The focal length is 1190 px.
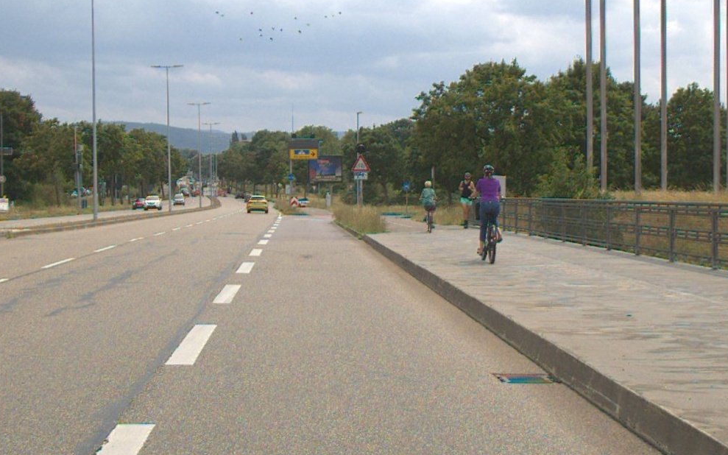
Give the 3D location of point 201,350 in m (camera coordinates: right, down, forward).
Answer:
(-1.59, 1.14, 11.62)

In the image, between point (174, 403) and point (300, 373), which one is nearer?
point (174, 403)

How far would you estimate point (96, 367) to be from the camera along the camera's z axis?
33.9ft

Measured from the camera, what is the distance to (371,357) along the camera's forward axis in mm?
11234

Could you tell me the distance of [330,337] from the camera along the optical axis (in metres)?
12.8

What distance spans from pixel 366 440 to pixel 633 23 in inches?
2032

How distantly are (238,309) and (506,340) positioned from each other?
4.22 metres

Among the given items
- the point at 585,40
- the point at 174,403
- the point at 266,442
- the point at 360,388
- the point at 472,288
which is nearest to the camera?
the point at 266,442

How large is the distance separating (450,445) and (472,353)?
4.19 m

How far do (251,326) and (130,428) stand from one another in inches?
229

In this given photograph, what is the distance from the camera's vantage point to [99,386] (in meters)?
9.37

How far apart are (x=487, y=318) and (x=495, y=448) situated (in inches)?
267

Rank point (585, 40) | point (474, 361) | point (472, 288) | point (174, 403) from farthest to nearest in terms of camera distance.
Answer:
1. point (585, 40)
2. point (472, 288)
3. point (474, 361)
4. point (174, 403)

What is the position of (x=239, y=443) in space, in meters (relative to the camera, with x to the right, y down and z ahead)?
(-0.77, 1.28, 7.41)

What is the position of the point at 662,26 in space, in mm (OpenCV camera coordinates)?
(15896, -10227, 63666)

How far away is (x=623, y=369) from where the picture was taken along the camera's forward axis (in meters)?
9.14

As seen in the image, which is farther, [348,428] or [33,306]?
[33,306]

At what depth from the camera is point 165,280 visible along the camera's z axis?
64.4 feet

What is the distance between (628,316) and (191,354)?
4.64m

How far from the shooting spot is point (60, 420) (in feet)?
26.5

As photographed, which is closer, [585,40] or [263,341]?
[263,341]

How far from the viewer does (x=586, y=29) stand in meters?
59.5

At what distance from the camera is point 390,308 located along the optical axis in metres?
16.0
